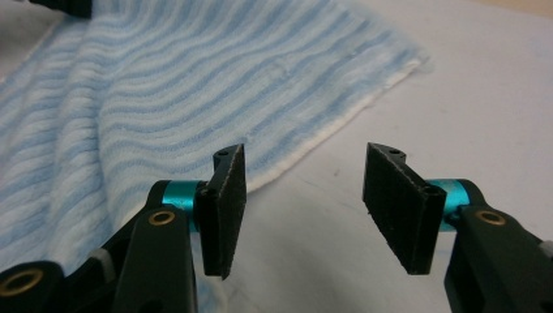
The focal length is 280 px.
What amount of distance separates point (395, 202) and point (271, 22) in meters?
0.189

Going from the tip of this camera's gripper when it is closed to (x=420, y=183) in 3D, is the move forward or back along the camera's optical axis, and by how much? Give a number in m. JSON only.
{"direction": "back", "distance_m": 0.039}

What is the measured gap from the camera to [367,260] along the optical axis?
0.397 ft

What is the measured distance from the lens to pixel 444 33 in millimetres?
200

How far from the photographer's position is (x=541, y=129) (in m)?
0.150

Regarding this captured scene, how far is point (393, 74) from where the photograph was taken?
181mm

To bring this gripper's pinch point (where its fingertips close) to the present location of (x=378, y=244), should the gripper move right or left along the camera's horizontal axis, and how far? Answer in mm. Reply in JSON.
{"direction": "right", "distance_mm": 36}

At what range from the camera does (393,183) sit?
8.2 centimetres

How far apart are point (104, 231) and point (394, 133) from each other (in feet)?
0.499

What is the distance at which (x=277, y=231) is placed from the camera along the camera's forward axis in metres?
0.131

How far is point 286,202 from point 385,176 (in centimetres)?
6.2

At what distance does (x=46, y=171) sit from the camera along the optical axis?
0.526ft

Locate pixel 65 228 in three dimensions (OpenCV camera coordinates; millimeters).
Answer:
(-103, 36, 138)

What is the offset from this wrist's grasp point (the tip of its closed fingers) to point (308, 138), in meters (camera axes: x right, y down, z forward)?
(0.009, -0.016, 0.047)

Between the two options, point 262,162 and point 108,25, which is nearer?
point 262,162

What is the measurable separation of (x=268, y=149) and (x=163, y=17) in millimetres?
163

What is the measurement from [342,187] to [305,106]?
58 millimetres

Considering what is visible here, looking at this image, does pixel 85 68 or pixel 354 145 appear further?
pixel 85 68

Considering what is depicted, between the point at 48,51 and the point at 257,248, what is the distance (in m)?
0.240

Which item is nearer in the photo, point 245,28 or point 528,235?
point 528,235

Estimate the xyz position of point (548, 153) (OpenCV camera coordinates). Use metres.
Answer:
(0.137, -0.001, 0.142)

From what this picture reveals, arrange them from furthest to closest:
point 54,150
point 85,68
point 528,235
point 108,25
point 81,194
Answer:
1. point 108,25
2. point 85,68
3. point 54,150
4. point 81,194
5. point 528,235

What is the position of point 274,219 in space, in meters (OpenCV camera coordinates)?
(-0.001, 0.030, 0.134)

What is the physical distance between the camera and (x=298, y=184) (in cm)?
14.4

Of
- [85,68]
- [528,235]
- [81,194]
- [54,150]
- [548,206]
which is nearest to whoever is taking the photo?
[528,235]

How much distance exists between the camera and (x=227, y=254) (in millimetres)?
78

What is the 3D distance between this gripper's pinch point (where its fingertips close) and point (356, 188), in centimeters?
4.2
